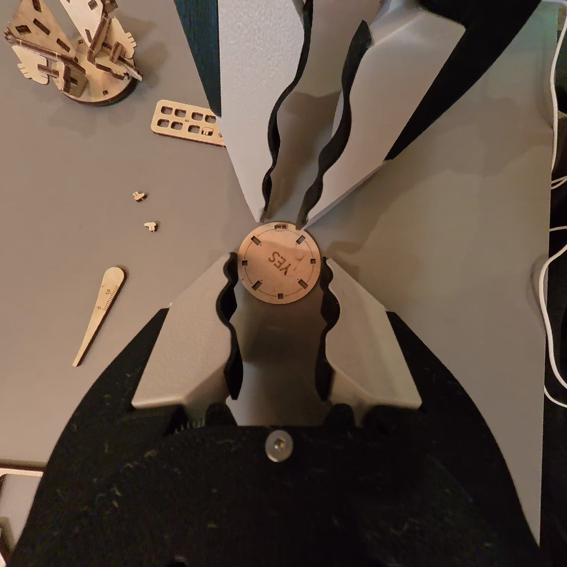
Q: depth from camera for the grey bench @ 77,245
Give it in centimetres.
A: That's 14.8cm.
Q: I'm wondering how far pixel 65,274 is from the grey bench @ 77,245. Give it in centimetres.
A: approx 1.9cm
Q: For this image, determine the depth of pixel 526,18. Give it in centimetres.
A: Pixel 526,18 sits about 6.2cm away.
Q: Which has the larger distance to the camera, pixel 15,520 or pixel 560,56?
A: The more distant is pixel 560,56.
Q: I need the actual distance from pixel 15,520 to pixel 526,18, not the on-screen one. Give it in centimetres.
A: It's about 28.8cm.
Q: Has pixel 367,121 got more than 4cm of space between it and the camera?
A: Yep.
